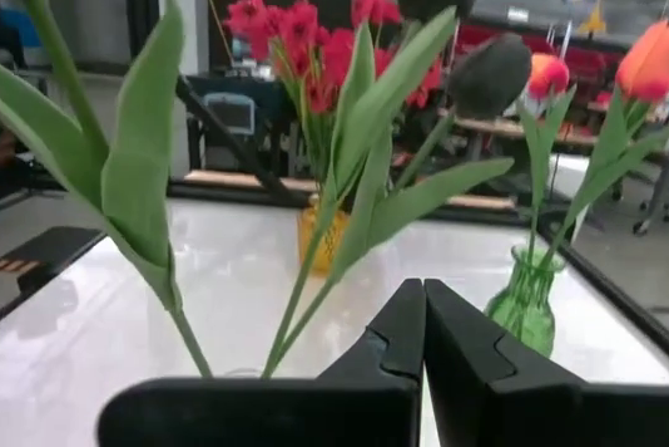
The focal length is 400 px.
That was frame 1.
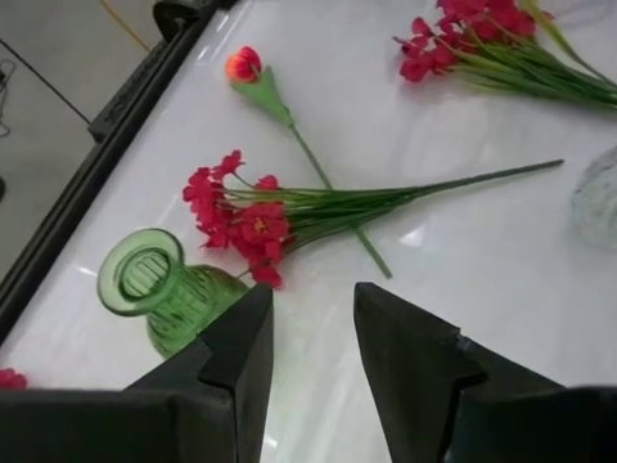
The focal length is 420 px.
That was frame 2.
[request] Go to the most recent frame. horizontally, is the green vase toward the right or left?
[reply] left
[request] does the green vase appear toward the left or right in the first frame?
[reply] right
